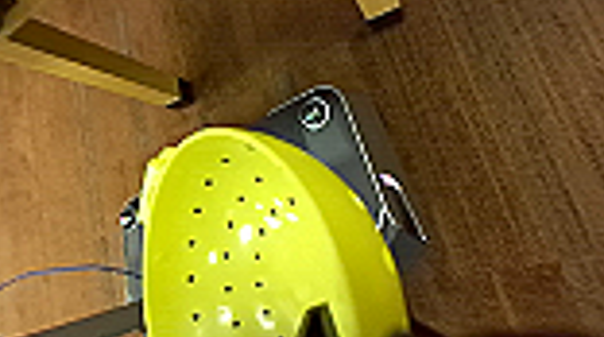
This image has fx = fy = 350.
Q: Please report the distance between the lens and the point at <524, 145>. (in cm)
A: It's 69.9 cm away.
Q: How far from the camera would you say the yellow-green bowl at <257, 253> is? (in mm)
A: That's 198 mm.
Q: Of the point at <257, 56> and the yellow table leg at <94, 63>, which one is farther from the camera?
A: The point at <257, 56> is further away.
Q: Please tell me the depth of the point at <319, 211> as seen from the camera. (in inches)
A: Maybe 5.9 in.
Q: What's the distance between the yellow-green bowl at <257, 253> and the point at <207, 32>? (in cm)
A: It's about 111.3 cm.
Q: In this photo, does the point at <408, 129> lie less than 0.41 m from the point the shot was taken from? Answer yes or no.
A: no
